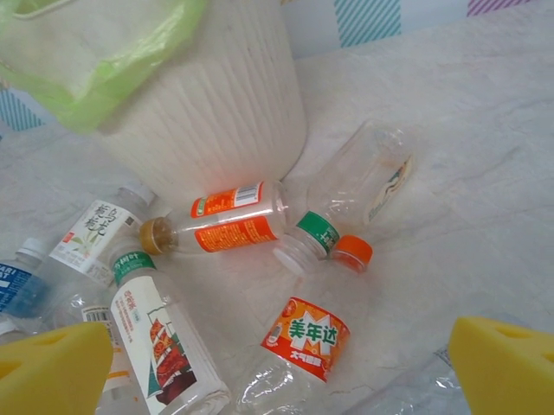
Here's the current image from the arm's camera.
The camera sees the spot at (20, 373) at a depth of 6.4 centimetres.
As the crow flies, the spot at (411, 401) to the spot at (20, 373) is 24.6 centimetres.
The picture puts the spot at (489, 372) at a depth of 7.7 centimetres.
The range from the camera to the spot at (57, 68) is 23.3 centimetres.
